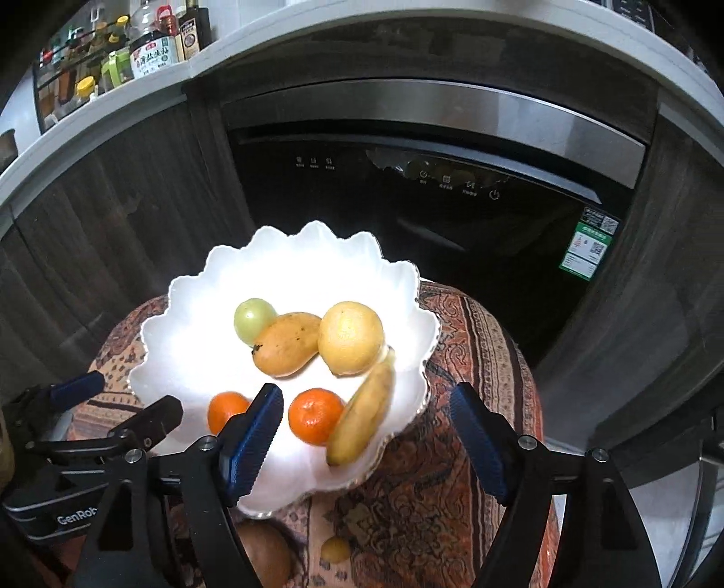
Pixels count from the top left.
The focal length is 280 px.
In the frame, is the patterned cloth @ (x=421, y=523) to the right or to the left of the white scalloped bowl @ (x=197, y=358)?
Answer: Right.
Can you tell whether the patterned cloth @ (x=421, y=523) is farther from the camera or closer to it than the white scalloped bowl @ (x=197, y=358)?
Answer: Closer.
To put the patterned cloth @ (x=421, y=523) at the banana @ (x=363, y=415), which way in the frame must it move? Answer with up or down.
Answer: Up.
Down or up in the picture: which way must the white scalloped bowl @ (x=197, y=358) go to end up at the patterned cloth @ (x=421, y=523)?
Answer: Down.
